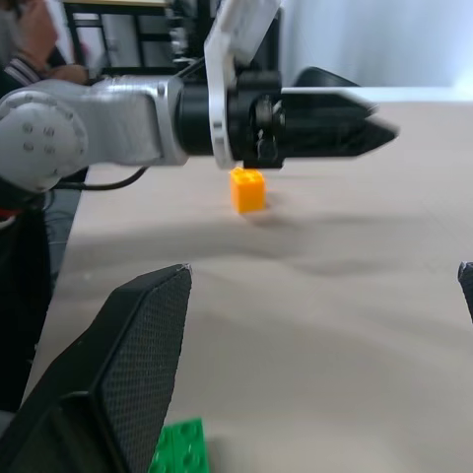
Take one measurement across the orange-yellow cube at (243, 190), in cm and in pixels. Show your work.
Physical span ≈ 3.7 cm
Endpoints: (231, 191), (266, 189)
Apparent span = √((266 - 231)² + (191 - 189)²) = 35 px
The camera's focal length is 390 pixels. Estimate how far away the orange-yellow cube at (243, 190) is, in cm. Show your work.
Distance = focal length × physical span / apparent span = 390 × 3.7 / 35 = 41.2 cm
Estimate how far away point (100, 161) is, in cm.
27.3
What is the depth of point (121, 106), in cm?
25.3
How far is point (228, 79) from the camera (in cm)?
25.6
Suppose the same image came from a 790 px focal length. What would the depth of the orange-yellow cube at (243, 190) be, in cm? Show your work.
Distance = focal length × physical span / apparent span = 790 × 3.7 / 35 = 83.5 cm
